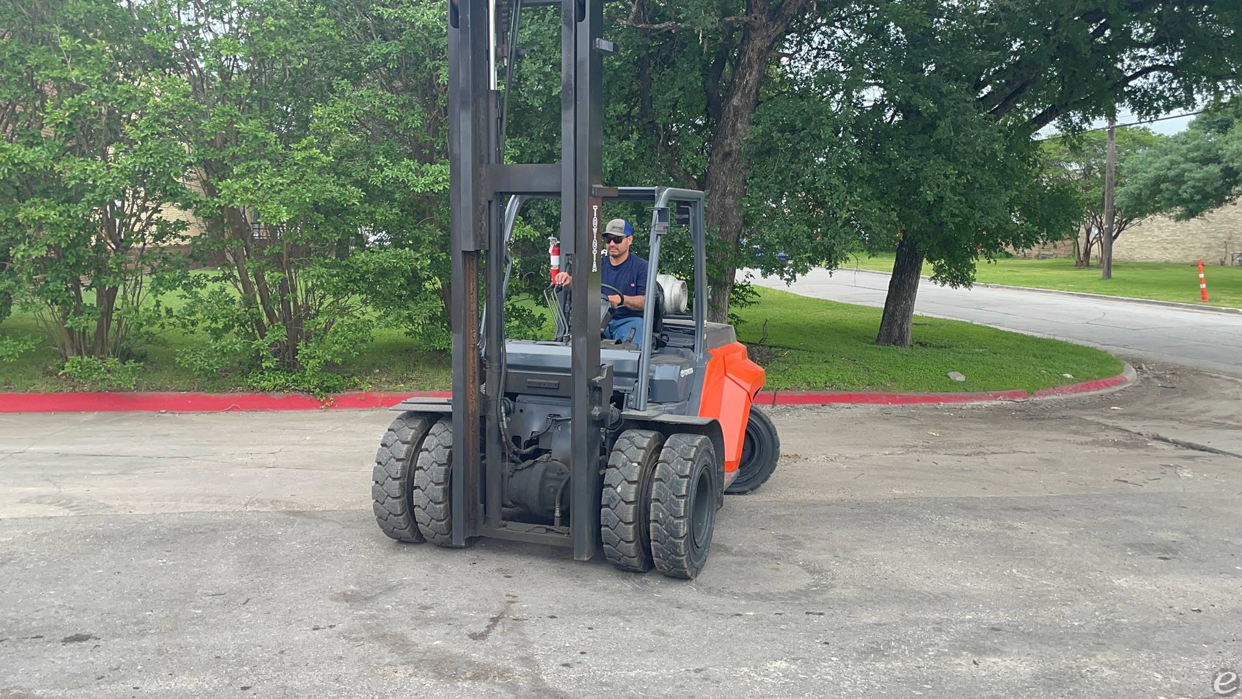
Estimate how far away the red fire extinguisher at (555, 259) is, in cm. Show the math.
Edges: (553, 237), (554, 282)
Real size ≈ 27.1 cm
Size in the image = √((554 − 553)² + (282 − 237)²) = 45 px
Focal length ≈ 1070 px
Distance = focal length × real size / size in the image = 1070 × 27.1 / 45 = 644.4 cm
